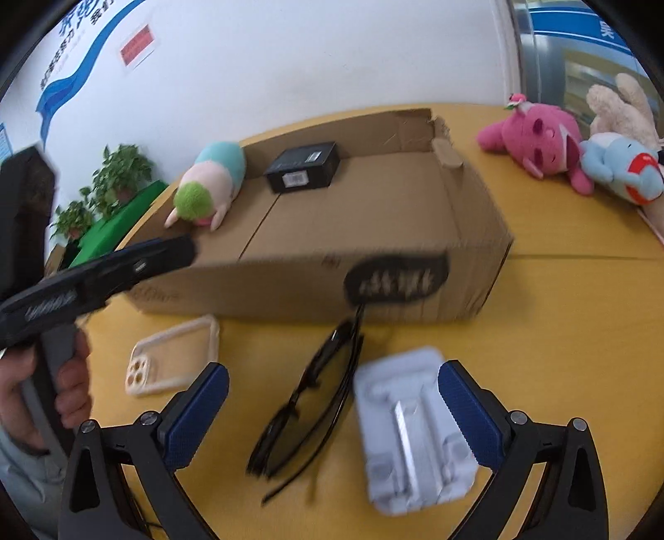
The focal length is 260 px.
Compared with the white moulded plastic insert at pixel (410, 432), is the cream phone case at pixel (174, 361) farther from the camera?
yes
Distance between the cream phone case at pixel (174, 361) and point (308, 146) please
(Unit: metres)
They're about 0.393 m apart.
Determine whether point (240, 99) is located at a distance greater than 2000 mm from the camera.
no
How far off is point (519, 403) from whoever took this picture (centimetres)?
Depth: 13.0 cm.
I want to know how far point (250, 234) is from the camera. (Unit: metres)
Roughly 0.336 m from the viewpoint.
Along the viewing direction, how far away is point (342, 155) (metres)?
The camera is 0.417 m from point (342, 155).
